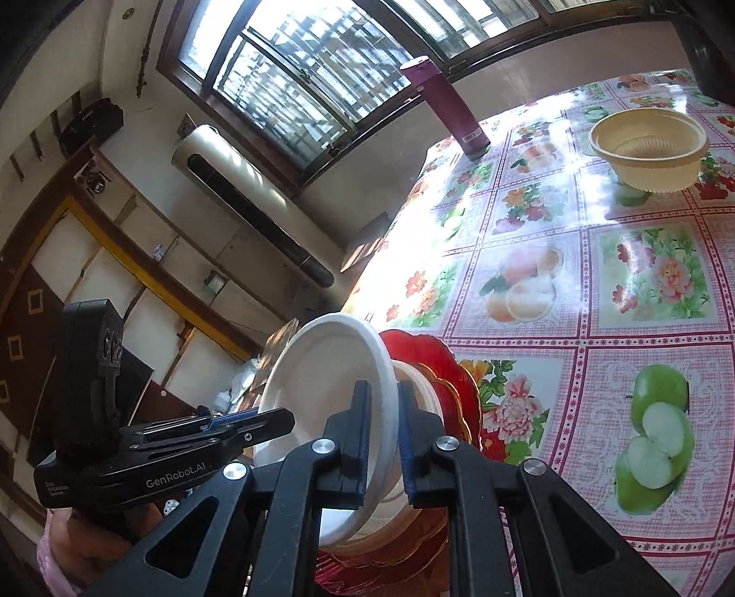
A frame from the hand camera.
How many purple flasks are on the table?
One
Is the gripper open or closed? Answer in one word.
Closed
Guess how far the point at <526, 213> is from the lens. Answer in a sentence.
The range from the camera to the point at <526, 213> is 27.7 cm.
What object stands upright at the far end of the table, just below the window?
A purple flask
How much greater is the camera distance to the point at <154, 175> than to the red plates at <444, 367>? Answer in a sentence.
How much farther the point at <154, 175> is than the red plates at <444, 367> from the camera: 132.2 cm.
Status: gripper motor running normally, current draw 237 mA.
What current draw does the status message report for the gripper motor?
The gripper motor's reported current draw is 237 mA.
